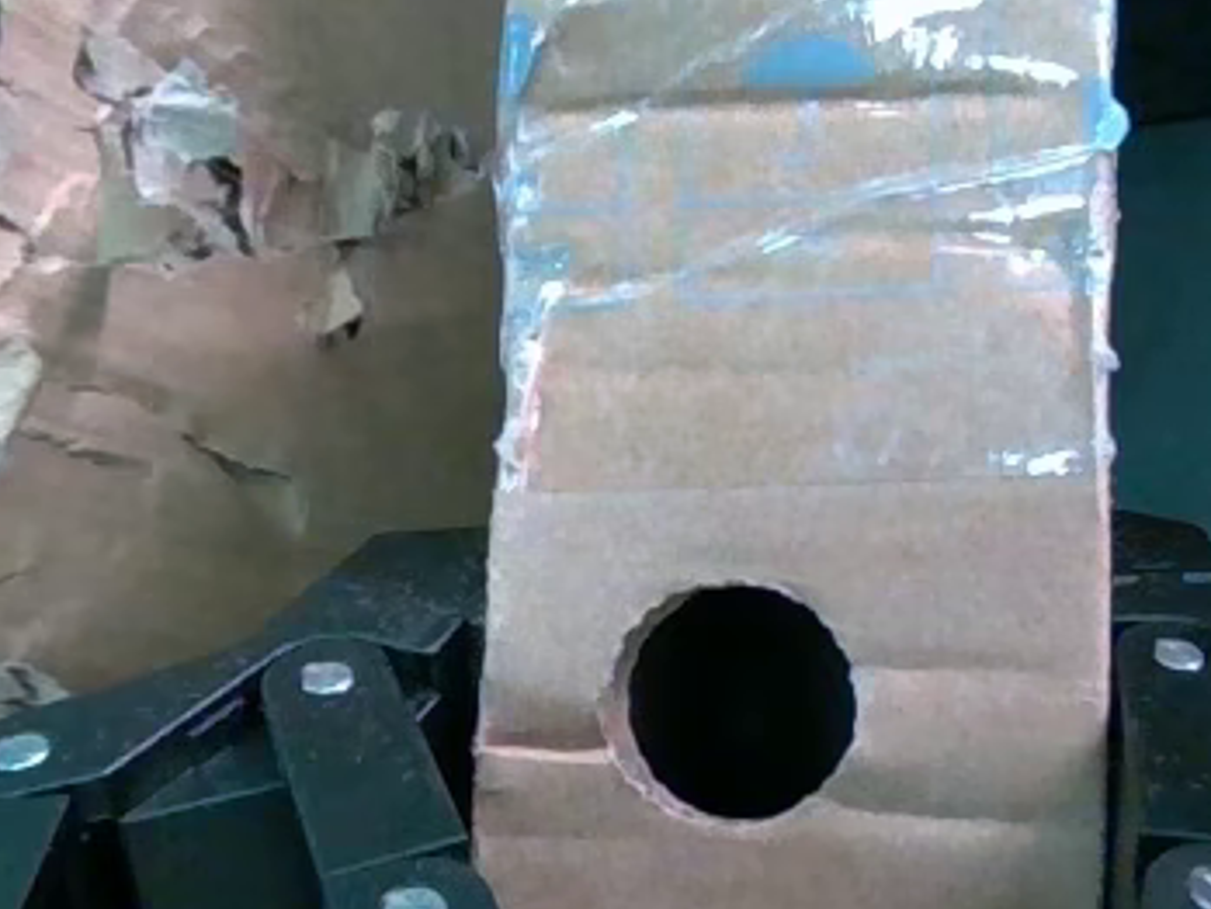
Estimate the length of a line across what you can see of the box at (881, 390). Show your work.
Physical size: about 4.8 cm
Edges: (511, 380), (1101, 396)
Size in the image = sqrt((1101 - 511)^2 + (396 - 380)^2) = 590 px
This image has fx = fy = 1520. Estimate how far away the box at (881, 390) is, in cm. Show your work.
Distance = focal length * physical size / size in the image = 1520 * 4.8 / 590 = 12.4 cm
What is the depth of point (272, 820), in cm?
11.4
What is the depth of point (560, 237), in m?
0.126
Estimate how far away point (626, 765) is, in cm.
12.2
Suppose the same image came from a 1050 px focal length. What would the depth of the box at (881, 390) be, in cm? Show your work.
Distance = focal length * physical size / size in the image = 1050 * 4.8 / 590 = 8.5 cm
